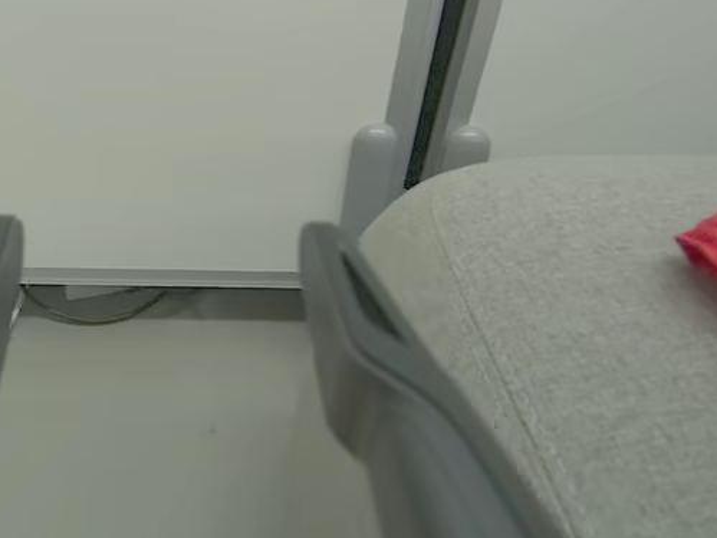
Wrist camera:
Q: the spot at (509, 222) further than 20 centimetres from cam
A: Yes.
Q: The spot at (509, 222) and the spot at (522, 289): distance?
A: ~4.5 centimetres
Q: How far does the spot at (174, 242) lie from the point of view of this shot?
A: The spot at (174, 242) sits about 65.8 centimetres away.
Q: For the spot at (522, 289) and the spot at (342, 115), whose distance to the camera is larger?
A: The spot at (342, 115) is more distant.
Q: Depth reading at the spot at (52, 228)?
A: I'd say 62.0 centimetres.
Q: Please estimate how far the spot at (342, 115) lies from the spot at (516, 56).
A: About 14.8 centimetres.
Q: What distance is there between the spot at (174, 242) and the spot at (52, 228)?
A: About 11.8 centimetres.
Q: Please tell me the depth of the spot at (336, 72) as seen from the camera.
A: It's roughly 59.4 centimetres from the lens.
